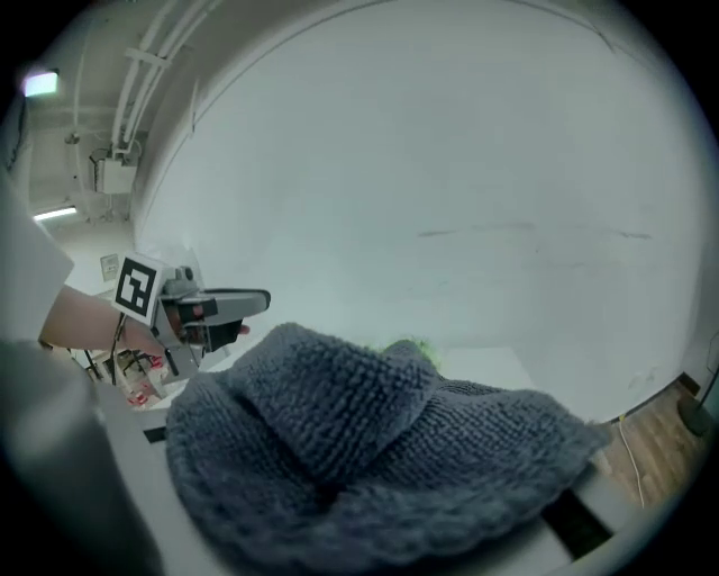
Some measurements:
Q: Pixel (407, 198) — depth?
[a] 89.1 cm
[b] 195.0 cm
[c] 40.7 cm
A: c
Q: Who is nearer to the camera, pixel (479, 230) or pixel (369, 335)?
[a] pixel (369, 335)
[b] pixel (479, 230)
A: b
Q: Pixel (369, 335) to pixel (407, 198), how far?
[a] 85.3 cm
[b] 43.1 cm
A: b
Q: Estimate the camera's range to pixel (421, 273).
[a] 44.7 cm
[b] 25.1 cm
[c] 14.1 cm
A: a
Q: From the camera's point of view, how much farther is pixel (260, 326) than pixel (382, 172)?
[a] 34.1 cm
[b] 20.6 cm
A: a
Q: Give an estimate of the distance between pixel (479, 230) and pixel (382, 172).
[a] 29.5 cm
[b] 144.5 cm
[c] 85.1 cm
[d] 50.1 cm
A: a
